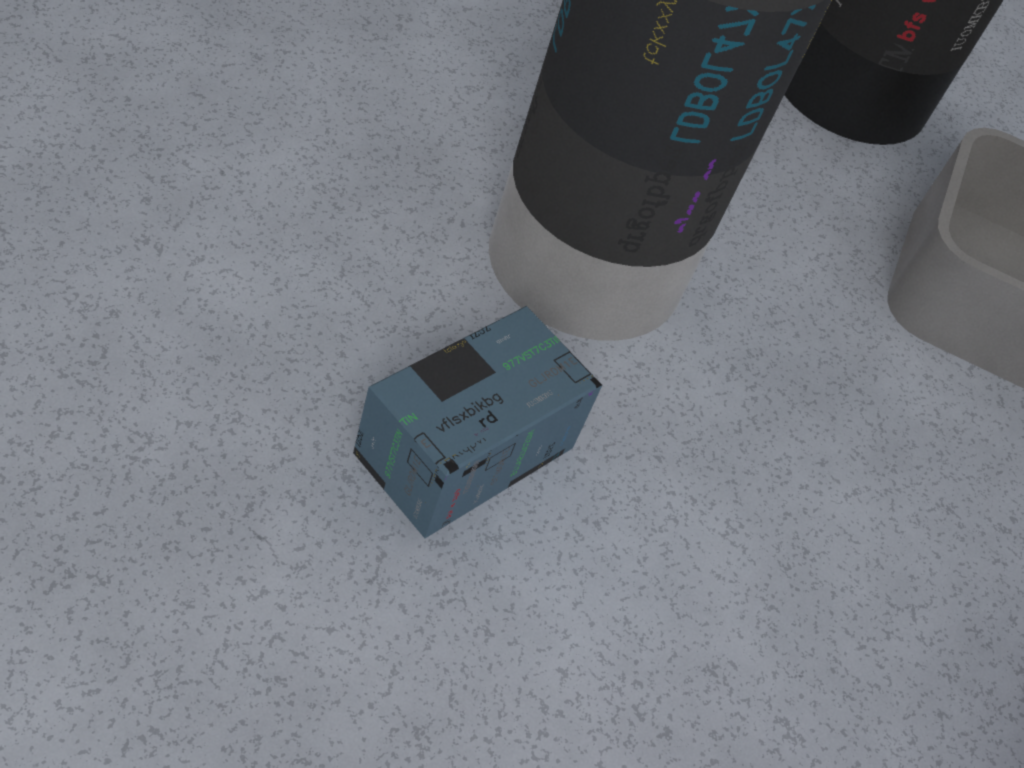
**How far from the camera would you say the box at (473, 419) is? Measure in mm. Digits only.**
381

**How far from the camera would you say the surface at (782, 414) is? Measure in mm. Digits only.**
461

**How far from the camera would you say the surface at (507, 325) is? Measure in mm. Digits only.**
407

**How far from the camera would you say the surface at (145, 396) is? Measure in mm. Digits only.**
404

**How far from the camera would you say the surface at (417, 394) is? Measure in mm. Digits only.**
382

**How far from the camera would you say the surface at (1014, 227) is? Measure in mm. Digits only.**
550

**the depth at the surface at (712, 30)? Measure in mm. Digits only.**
356

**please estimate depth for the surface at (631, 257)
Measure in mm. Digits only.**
428

